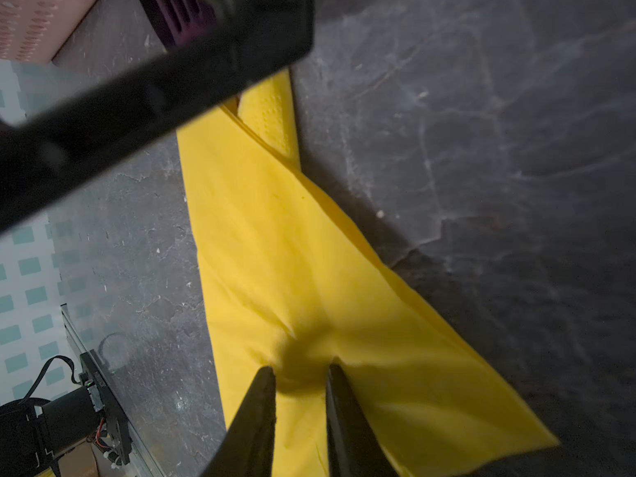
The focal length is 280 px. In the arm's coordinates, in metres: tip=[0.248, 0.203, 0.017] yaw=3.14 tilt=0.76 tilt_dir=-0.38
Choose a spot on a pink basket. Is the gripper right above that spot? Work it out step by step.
Pink basket: pixel (3, 25)
Spot straight below the gripper: (304, 381)
Offset right in the picture: about -0.245 m
Offset up in the picture: about 0.160 m
Picture right, in the arm's axes = (cos(yaw), sin(yaw)) = (cos(3.14), sin(3.14)) = (-1.000, 0.002)
Picture up, in the arm's axes = (-sin(yaw), cos(yaw)) = (-0.002, -1.000)
Move = offset right * picture right + offset up * picture up = -0.245 * (-1.000, 0.002) + 0.160 * (-0.002, -1.000) = (0.245, -0.160) m
New position = tip + move = (0.248, 0.203) + (0.245, -0.160) = (0.493, 0.043) m
Length of the move = sqrt(0.245^2 + (-0.160)^2) = 0.293 m
Lined up (within 0.02 m)? 0.293 >= 0.02, so no
